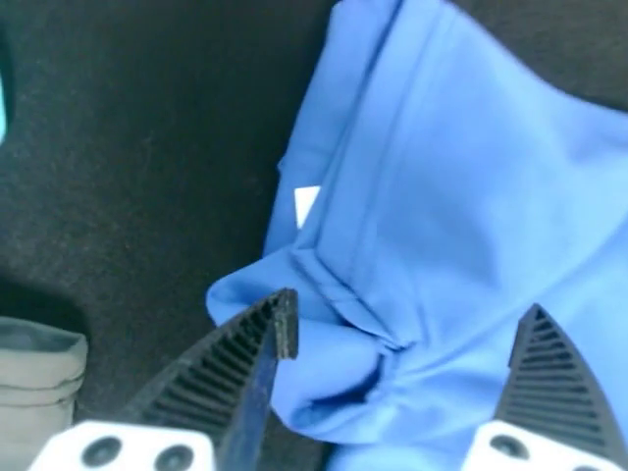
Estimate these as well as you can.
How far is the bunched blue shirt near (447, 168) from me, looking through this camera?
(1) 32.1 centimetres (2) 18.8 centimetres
(2)
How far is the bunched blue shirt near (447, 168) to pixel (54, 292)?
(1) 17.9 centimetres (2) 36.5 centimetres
(1)
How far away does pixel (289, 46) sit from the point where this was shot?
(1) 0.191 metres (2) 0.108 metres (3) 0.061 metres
(1)
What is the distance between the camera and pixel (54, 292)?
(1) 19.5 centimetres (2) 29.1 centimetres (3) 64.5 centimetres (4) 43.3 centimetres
(1)
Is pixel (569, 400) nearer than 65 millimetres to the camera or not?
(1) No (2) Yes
(1)
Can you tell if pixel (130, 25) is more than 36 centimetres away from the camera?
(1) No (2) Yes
(1)
